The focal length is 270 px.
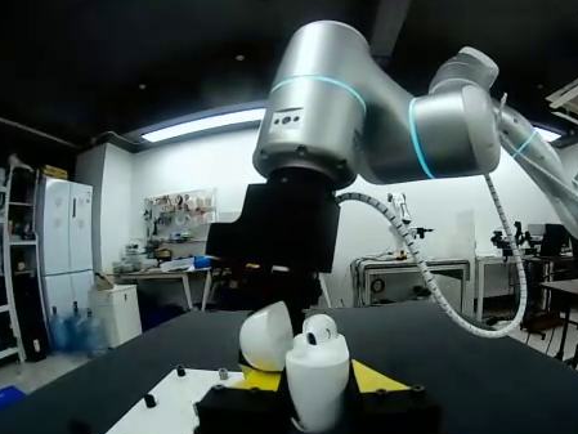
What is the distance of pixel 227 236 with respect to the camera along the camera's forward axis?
22.8 centimetres

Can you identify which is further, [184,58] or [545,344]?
[184,58]

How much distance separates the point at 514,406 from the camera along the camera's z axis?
0.455ft

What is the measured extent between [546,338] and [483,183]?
2094 millimetres

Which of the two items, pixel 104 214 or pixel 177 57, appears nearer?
pixel 177 57

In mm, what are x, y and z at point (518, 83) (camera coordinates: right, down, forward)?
(3098, -2141, 2490)

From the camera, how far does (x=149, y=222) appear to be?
3.483 m

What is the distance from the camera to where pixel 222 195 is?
335.4 cm

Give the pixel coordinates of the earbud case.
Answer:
(317, 388)

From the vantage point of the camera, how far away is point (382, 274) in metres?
2.761

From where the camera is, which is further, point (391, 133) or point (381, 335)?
point (381, 335)

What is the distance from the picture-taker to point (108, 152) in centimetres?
316.9

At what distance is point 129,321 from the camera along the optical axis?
229.4cm

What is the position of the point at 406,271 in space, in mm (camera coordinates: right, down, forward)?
(956, 427, 2043)

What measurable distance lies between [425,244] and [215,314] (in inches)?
110.88

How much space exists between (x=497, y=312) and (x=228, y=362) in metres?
3.590

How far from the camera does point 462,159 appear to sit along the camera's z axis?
22.8 centimetres

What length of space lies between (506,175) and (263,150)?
3.962 m
